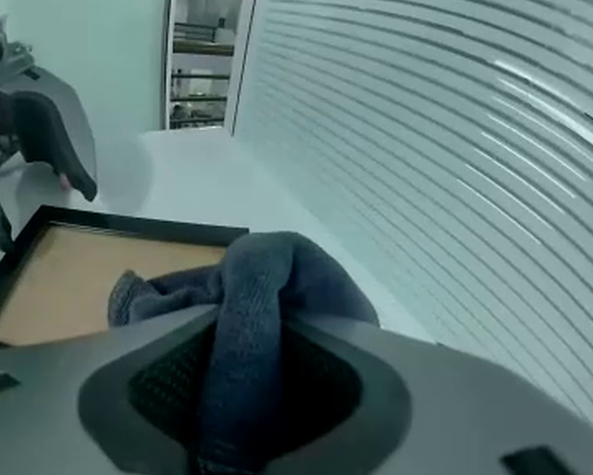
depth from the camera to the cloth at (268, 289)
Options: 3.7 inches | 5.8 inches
3.7 inches
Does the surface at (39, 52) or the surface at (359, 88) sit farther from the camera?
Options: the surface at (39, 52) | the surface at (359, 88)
the surface at (39, 52)
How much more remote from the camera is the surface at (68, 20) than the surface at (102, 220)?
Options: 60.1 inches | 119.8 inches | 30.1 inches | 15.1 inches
15.1 inches
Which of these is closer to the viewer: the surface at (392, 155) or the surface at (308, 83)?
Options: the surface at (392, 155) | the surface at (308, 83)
the surface at (392, 155)
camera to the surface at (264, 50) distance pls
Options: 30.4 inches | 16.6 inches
16.6 inches
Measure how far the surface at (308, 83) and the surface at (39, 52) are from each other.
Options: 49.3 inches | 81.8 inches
49.3 inches
